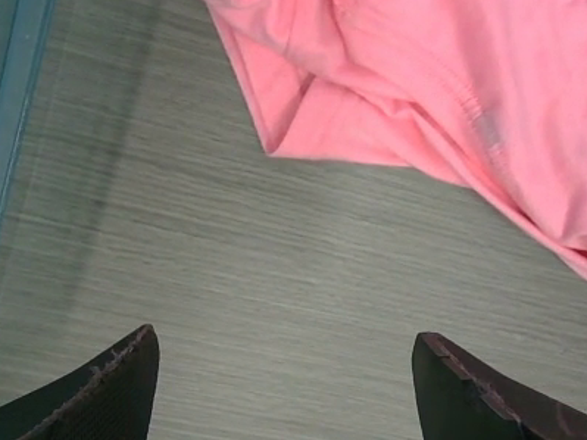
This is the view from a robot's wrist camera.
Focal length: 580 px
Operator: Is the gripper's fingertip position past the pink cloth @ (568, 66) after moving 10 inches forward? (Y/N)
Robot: Y.
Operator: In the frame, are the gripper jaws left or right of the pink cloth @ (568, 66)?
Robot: Left.
